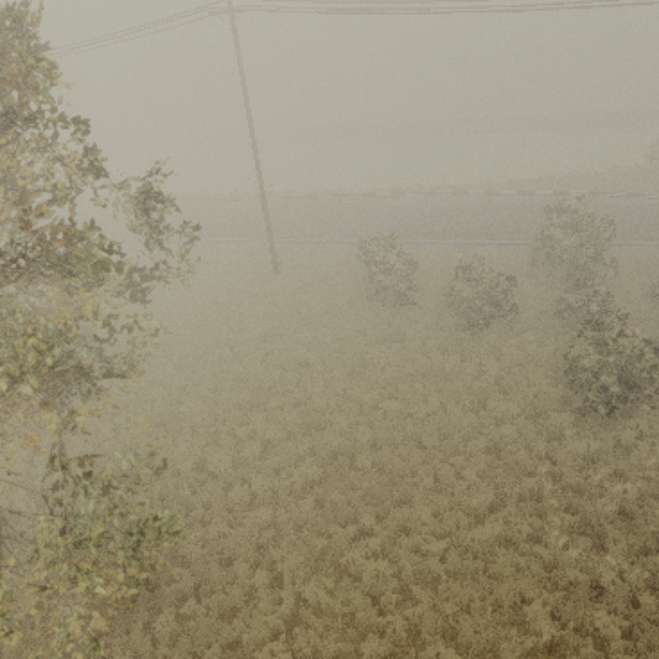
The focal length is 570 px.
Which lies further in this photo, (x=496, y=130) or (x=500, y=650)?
(x=496, y=130)

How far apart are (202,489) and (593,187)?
32.4m

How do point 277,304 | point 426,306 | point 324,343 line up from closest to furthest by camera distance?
point 324,343, point 426,306, point 277,304

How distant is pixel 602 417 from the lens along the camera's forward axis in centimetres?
1636

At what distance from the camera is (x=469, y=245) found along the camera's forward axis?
99.1ft

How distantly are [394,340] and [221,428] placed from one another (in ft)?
24.6

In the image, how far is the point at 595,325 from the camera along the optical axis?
16.6m

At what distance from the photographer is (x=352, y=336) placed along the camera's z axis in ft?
71.6

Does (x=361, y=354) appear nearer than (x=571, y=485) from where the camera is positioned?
No

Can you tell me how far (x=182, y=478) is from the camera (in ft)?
51.1

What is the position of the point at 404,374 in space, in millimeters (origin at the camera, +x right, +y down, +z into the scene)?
(2567, 1515, 19531)

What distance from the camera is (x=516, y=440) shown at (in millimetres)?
16012

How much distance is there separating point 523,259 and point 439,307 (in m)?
6.67

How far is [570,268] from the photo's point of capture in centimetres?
2579

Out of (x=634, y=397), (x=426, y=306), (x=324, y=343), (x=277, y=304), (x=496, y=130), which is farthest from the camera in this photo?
(x=496, y=130)

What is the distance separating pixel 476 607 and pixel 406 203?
3067 centimetres

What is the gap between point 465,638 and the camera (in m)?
10.9

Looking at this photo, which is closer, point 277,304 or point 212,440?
point 212,440

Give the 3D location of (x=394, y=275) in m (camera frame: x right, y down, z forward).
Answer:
(2.63, -2.21, 23.33)

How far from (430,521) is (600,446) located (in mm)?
5235
